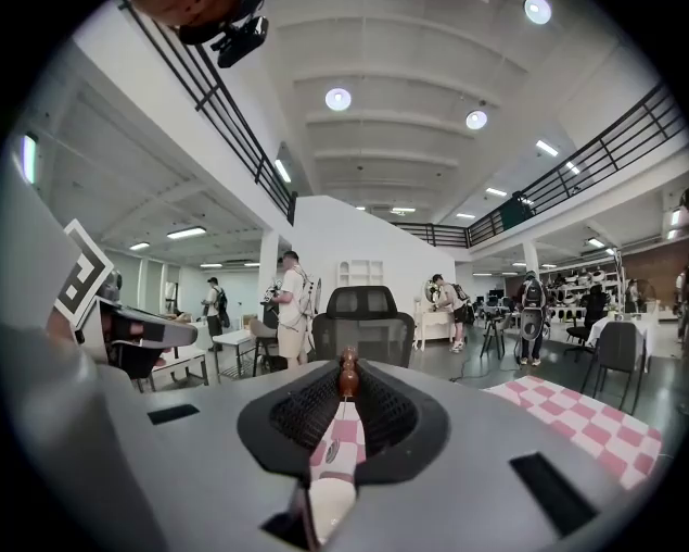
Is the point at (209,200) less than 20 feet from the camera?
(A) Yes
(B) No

A

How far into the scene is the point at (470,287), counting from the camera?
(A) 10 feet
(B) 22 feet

B

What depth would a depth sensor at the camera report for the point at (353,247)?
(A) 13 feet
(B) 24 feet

A

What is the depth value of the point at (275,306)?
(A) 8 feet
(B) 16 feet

A

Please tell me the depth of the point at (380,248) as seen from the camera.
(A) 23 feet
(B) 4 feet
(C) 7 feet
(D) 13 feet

D

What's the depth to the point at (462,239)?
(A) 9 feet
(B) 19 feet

B

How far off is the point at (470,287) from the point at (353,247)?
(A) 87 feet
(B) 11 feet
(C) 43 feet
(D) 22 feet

D

